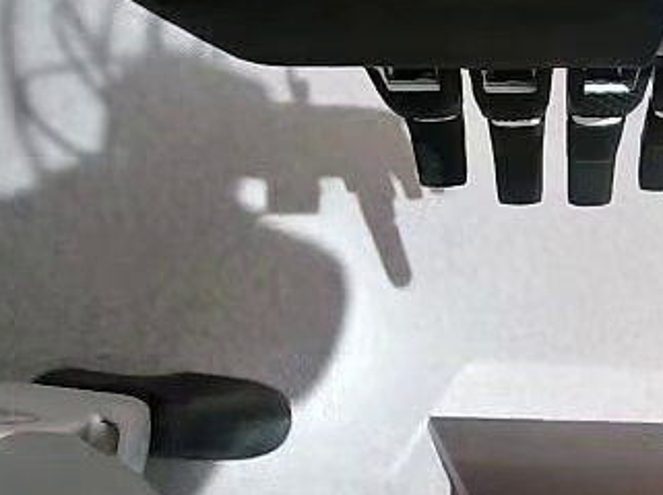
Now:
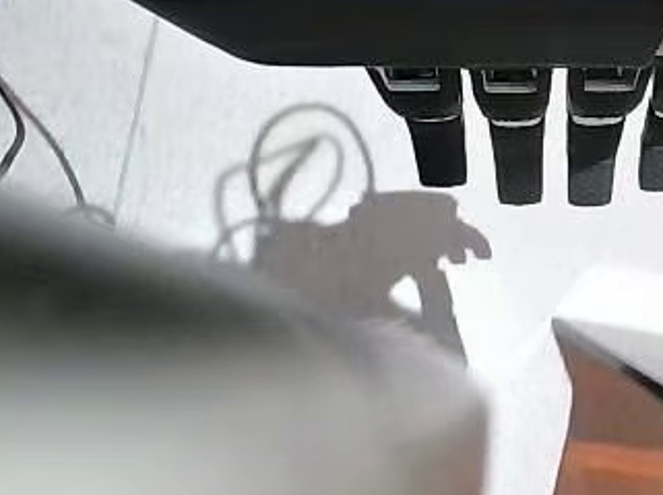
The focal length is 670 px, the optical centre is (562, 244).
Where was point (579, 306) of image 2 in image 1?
[459, 403]
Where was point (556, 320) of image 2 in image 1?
[434, 419]
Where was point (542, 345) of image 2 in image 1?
[419, 444]
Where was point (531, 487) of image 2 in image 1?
out of view
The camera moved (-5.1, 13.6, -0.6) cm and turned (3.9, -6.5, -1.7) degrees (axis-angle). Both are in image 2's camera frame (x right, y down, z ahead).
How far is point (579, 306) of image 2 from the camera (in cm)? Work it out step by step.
Match in image 1: (459, 403)
Lens distortion: small
Corrected for the turn = (459, 403) rotated by (-3.9, 6.5, 1.7) degrees = (529, 448)
Shift in y = 448 − 306 = 142 px
Pixels from centre = 448 − 244 = 204 px
Depth = (focal length × move down − pixels from centre × move ahead) ÷ shift = (670 × 13.6 − 204 × (-0.6)) ÷ 142 = (9112 − (-122.4)) ÷ 142 = 9234.4 ÷ 142 = 65.0 cm
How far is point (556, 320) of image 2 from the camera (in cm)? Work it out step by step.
Match in image 1: (434, 419)
Lens distortion: small
Corrected for the turn = (434, 419) rotated by (-3.9, 6.5, 1.7) degrees = (504, 463)
Shift in y = 463 − 320 = 143 px
Pixels from centre = 463 − 244 = 219 px
Depth = (focal length × move down − pixels from centre × move ahead) ÷ shift = (670 × 13.6 − 219 × (-0.6)) ÷ 143 = (9112 − (-131.4)) ÷ 143 = 9243.4 ÷ 143 = 64.6 cm
